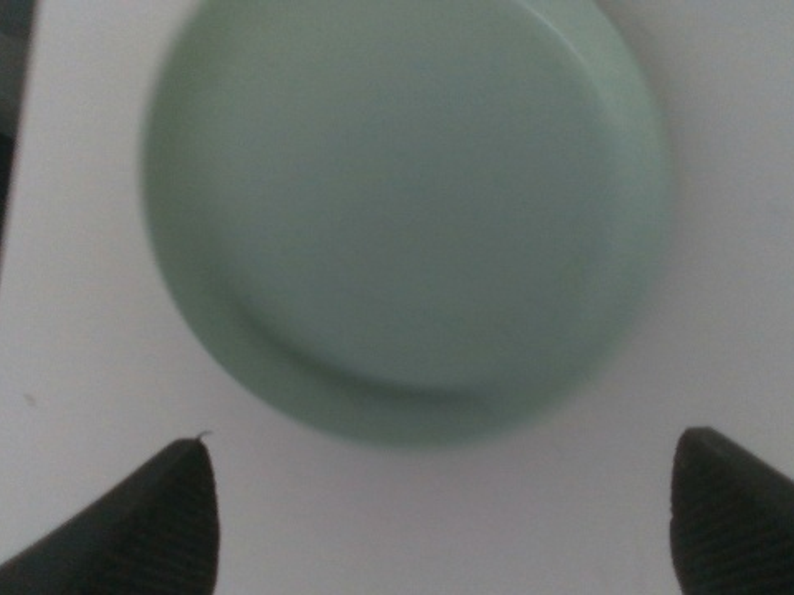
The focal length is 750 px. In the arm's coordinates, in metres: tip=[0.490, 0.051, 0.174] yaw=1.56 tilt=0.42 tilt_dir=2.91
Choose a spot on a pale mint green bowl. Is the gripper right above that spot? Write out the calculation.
Pale mint green bowl: at (407, 171)
Going straight down, the gripper lands at: (397, 389)
Error right in the image ≈ 0.007 m
Error up in the image ≈ 0.081 m
Image right, in the arm's axes = (cos(yaw), sin(yaw)) = (cos(1.56), sin(1.56)) = (0.011, 1.000)
Image up, in the arm's axes = (-sin(yaw), cos(yaw)) = (-1.000, 0.011)
Move = error right · image right + error up · image up = 0.007 · (0.011, 1.000) + 0.081 · (-1.000, 0.011) = (-0.081, 0.008) m
Target = tip + move = (0.490, 0.051) + (-0.081, 0.008) = (0.409, 0.059) m
Length of the move = √((-0.081)² + 0.008²) = 0.081 m
Lined up (within 0.02 m)? 0.081 ≥ 0.02, so no
